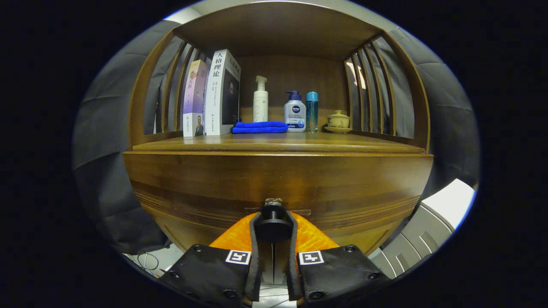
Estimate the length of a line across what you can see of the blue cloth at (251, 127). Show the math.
True size ≈ 13.4 cm
Edges: (232, 128), (287, 126)
Apparent size = √((287 − 232)² + (128 − 126)²) = 55 px
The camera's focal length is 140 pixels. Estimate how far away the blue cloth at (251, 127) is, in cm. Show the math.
Depth = focal length × true size ÷ apparent size = 140 × 13.4 ÷ 55 = 34.1 cm
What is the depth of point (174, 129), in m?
0.282
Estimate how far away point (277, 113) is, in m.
0.469
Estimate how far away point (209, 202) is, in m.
0.164
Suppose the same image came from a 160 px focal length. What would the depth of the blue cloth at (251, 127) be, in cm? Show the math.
Depth = focal length × true size ÷ apparent size = 160 × 13.4 ÷ 55 = 39.0 cm
